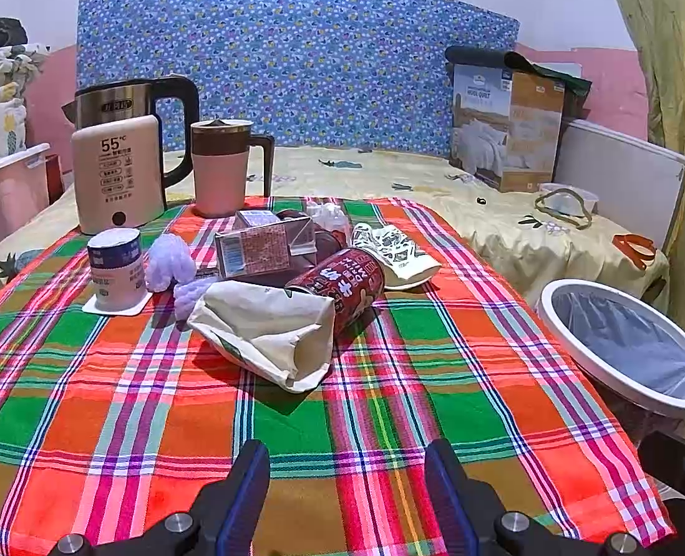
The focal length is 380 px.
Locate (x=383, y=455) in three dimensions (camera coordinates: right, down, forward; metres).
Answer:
(0.022, 0.093, 0.185)

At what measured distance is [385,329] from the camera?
0.296m

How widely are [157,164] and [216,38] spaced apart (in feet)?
3.749

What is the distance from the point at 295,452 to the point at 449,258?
0.324 meters

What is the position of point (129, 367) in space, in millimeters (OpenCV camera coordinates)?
(-148, 56, 231)

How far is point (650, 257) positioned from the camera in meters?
0.869

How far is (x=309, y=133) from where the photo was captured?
5.111 ft

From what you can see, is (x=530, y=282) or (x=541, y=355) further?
(x=530, y=282)

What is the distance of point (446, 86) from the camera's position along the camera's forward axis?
1566 mm

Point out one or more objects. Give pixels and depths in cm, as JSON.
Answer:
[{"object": "crumpled paper bag", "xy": [267, 330], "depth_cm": 23.5}, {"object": "patterned wrapper", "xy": [398, 255], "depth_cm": 38.0}, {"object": "red can", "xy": [339, 292], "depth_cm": 25.9}, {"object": "plaid-covered bench", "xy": [292, 460], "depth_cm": 17.9}]

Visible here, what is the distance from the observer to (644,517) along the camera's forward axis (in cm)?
14.1

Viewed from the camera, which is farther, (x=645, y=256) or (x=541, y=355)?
(x=645, y=256)

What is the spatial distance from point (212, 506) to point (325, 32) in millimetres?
1696

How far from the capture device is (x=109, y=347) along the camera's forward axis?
0.813 ft

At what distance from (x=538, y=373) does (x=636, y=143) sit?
1307 millimetres

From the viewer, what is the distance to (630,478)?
168 millimetres

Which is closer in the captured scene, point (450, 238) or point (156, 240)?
point (156, 240)

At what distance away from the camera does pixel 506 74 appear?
3.871 ft
